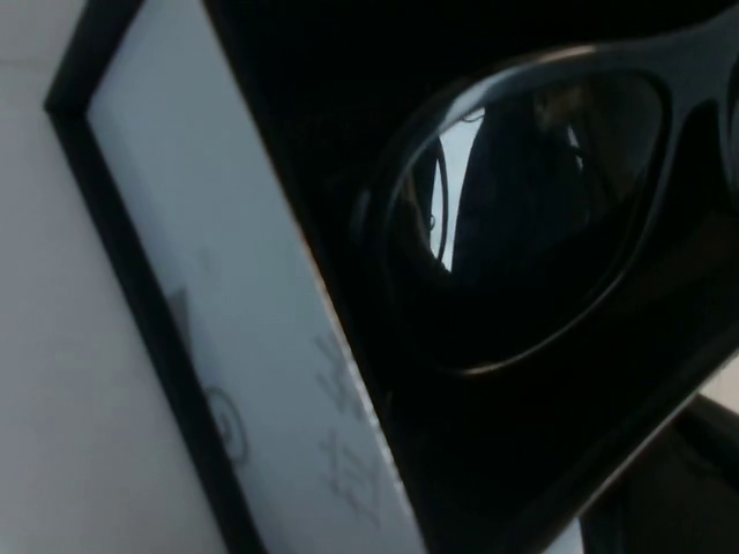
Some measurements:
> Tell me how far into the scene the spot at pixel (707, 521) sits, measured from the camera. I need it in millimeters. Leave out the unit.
62
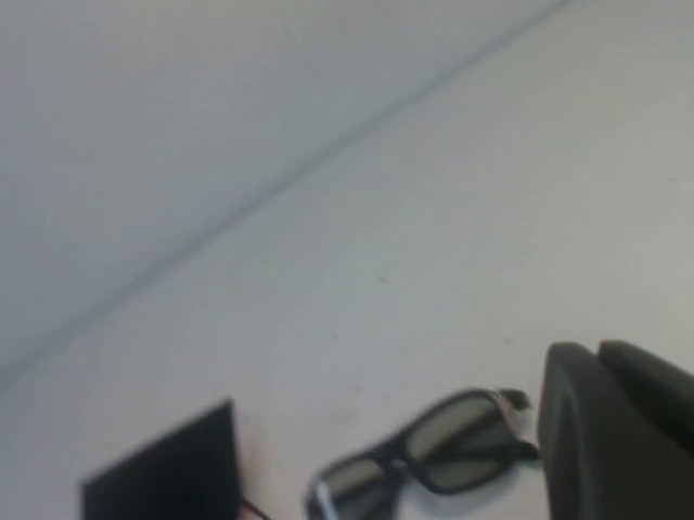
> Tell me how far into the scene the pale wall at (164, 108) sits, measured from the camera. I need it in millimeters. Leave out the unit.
670
